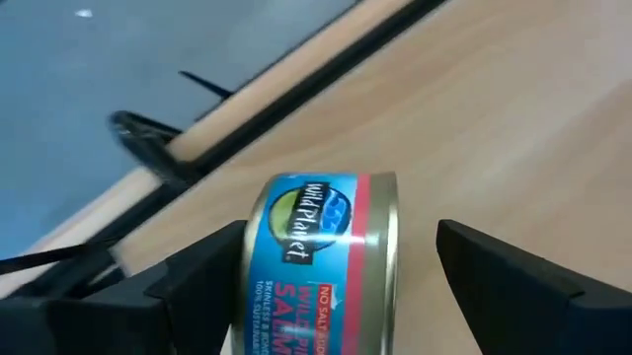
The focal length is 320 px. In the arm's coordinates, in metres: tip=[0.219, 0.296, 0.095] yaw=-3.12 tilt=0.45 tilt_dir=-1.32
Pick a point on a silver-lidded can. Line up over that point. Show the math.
Silver-lidded can: pixel (319, 280)
Spot straight below the gripper: (348, 236)
Offset right in the picture ≈ -0.006 m
Offset up in the picture ≈ -0.009 m
Picture right, in the arm's axes = (cos(yaw), sin(yaw)) = (cos(-3.12), sin(-3.12)) = (-1.000, -0.022)
Picture up, in the arm's axes = (-sin(yaw), cos(yaw)) = (0.022, -1.000)
Move = offset right × picture right + offset up × picture up = -0.006 × (-1.000, -0.022) + (-0.009) × (0.022, -1.000) = (0.006, 0.009) m
Target = tip + move = (0.219, 0.296) + (0.006, 0.009) = (0.225, 0.305) m
Distance to move = √(0.006² + 0.009²) = 0.011 m
Lined up before the move (within 0.02 m)? 0.011 < 0.02, so yes
